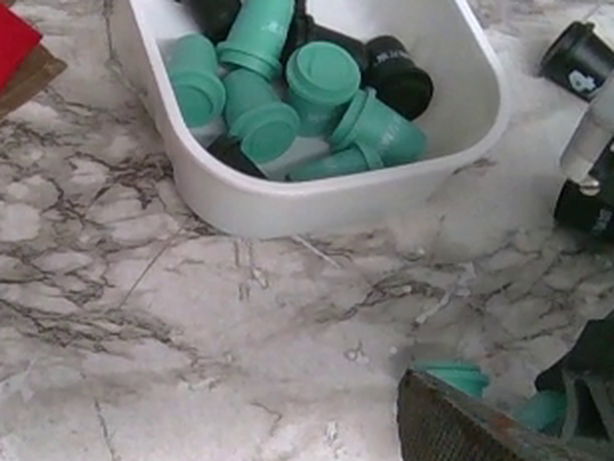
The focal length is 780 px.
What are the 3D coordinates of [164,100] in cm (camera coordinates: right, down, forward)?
(-6.1, -5.5, 33.5)

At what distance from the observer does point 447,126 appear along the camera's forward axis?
0.417 m

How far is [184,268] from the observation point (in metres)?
0.369

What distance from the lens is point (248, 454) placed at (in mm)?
331

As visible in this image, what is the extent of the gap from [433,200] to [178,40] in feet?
0.515

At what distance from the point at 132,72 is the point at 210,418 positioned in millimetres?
195

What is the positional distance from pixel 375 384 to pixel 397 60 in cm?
16.9

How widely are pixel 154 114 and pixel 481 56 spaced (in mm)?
162

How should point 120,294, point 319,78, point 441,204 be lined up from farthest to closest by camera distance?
point 441,204 > point 319,78 > point 120,294

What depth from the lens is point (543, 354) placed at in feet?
1.289

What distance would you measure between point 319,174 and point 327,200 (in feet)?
0.118

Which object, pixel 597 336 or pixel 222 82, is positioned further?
pixel 222 82

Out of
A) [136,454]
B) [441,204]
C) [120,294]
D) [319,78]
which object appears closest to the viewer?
[136,454]

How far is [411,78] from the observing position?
41.4cm

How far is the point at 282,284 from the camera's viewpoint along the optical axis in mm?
377

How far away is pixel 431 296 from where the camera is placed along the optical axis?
394mm

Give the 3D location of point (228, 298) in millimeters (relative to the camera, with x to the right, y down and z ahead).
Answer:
(-37, 32, 366)

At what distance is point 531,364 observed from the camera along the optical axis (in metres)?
0.388

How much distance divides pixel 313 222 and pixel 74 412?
139 millimetres

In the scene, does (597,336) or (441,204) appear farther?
(441,204)

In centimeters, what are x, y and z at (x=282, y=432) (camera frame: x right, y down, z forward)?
(-1.1, 8.8, 34.0)

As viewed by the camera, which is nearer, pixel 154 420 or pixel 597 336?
pixel 597 336

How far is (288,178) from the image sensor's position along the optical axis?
0.385m
